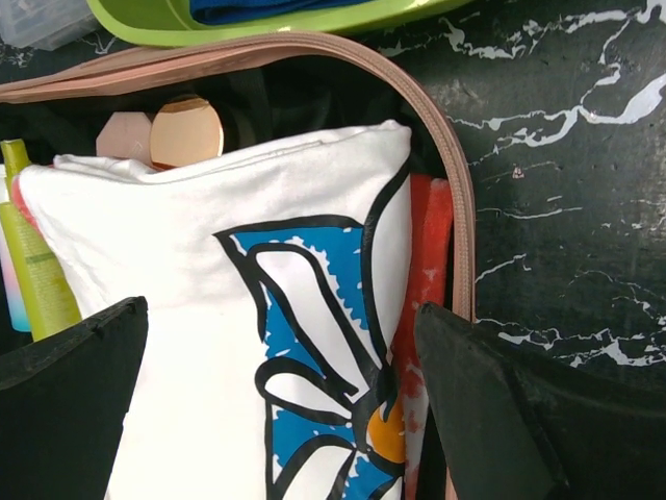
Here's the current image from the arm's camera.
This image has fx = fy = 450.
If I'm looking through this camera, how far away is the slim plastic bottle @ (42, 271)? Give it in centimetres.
About 31.5 cm
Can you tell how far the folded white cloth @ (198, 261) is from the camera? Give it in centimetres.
About 21.6 cm
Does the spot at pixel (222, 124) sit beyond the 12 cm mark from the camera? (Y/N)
Y
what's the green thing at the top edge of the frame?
A green plastic tub or basket
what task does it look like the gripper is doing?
It seems to be packing or unpacking folded clothes in an open case.
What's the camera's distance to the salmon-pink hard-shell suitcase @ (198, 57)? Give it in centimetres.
About 21.0 cm
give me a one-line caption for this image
A gripper reaches over an open pink-trimmed case packed with folded clothing and small items on a black marbled surface.
